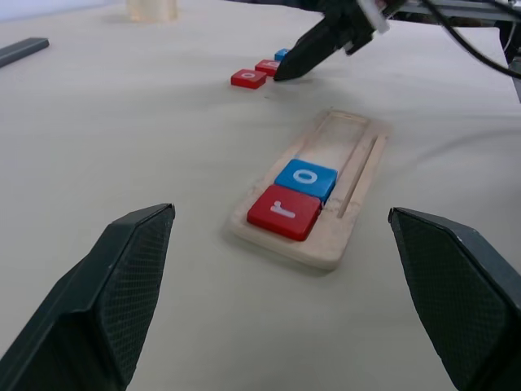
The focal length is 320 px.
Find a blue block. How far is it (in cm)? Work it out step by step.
Pixel: (308, 178)
Edge pixels: (284, 169), (333, 188)
Apparent size = sqrt((333 - 284)^2 + (188 - 169)^2) = 53 px
Real size: about 3.0 cm
Depth = focal length * real size / apparent size = 320 * 3.0 / 53 = 18.1 cm
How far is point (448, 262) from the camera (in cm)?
7.1
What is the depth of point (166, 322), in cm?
10.9
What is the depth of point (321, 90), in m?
0.311
